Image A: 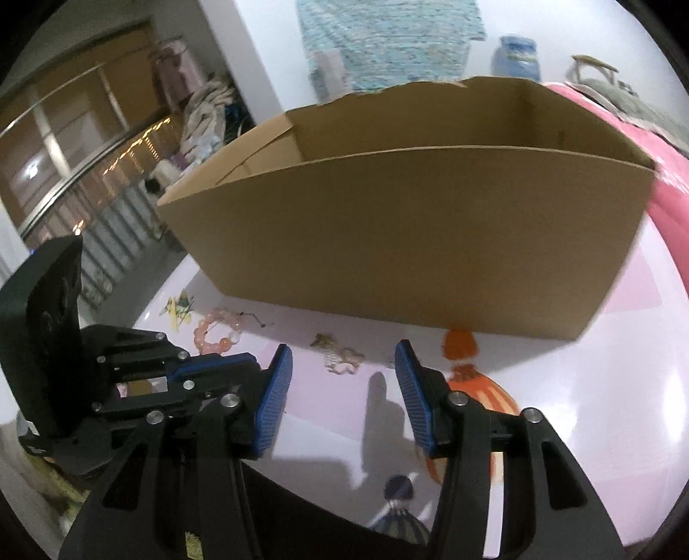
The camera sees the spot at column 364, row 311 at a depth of 0.167 metres.
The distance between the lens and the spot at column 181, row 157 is 1.469 metres.
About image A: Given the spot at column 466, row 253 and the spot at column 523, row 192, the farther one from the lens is the spot at column 466, row 253.
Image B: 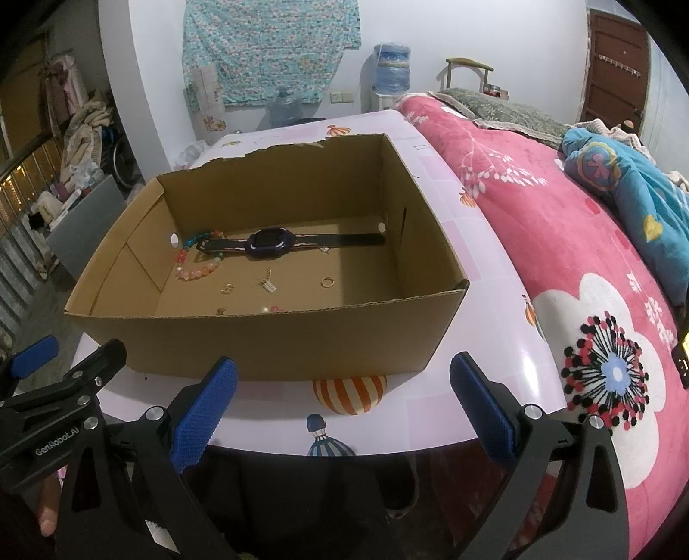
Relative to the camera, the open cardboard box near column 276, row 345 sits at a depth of 0.150 metres.
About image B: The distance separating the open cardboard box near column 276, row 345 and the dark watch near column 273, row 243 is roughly 0.172 metres.
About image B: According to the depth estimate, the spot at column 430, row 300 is 0.123 metres from the camera.
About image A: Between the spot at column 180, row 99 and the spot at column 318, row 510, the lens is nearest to the spot at column 318, row 510.
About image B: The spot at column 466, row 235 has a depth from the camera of 0.287 metres.
